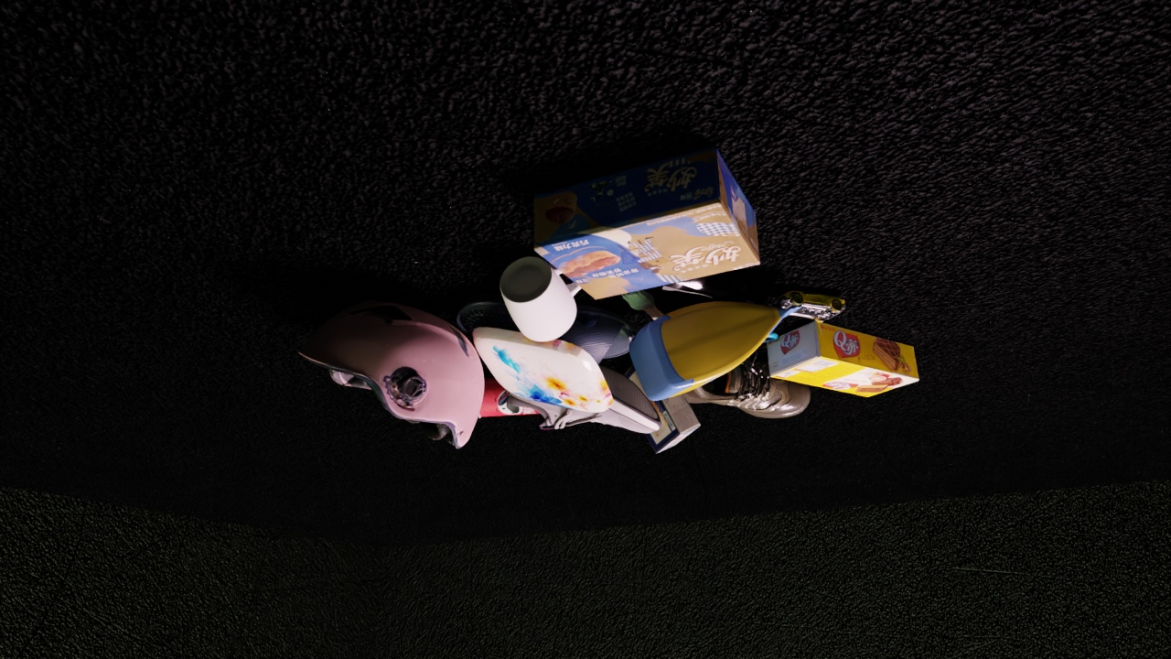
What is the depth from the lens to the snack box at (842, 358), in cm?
134.3
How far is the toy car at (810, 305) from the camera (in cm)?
116.0
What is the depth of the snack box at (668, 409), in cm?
139.7
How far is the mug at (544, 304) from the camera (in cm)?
105.7
